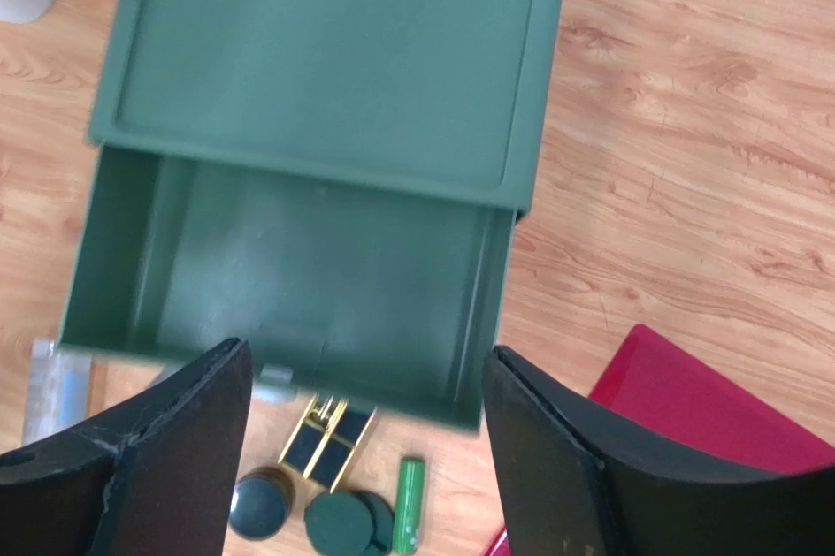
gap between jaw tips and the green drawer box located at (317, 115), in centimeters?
12 cm.

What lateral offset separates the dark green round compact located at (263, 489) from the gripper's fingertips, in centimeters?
Left: 7 cm.

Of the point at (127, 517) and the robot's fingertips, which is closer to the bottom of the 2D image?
The point at (127, 517).

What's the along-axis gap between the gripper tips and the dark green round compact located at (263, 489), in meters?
0.06 m.

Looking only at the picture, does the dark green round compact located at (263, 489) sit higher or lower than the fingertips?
Lower.

